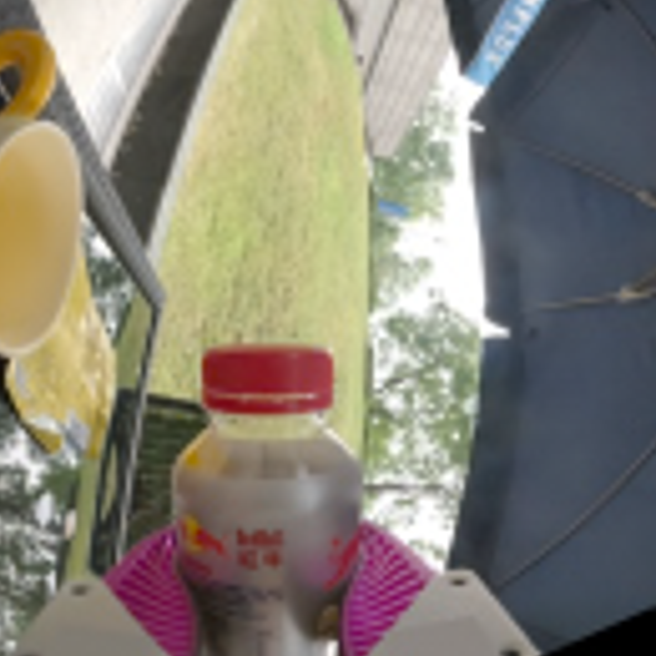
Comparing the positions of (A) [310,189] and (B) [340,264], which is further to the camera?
(B) [340,264]

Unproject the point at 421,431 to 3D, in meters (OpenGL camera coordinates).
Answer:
(1.153, -1.228, -5.169)

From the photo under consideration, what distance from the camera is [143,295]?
57.0 cm

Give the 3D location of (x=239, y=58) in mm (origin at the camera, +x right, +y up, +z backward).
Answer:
(-669, 2334, -3235)

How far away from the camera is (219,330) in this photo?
325.4cm

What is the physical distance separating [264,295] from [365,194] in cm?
281.9

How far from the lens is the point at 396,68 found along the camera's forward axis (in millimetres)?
6309

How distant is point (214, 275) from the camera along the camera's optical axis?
318.9 centimetres

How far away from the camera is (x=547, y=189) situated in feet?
6.481

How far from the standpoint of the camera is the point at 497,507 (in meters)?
1.763

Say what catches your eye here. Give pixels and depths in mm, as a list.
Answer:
- small plastic bottle [264,522]: 99 mm
- green lawn strip [290,204]: 4163 mm

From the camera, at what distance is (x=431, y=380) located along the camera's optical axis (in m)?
5.334

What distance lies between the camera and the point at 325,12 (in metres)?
5.145

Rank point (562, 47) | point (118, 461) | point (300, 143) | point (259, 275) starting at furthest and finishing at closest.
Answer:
point (300, 143)
point (259, 275)
point (562, 47)
point (118, 461)

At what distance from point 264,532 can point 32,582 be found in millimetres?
352

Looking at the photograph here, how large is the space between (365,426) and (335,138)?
3497mm

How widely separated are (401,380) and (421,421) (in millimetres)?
551
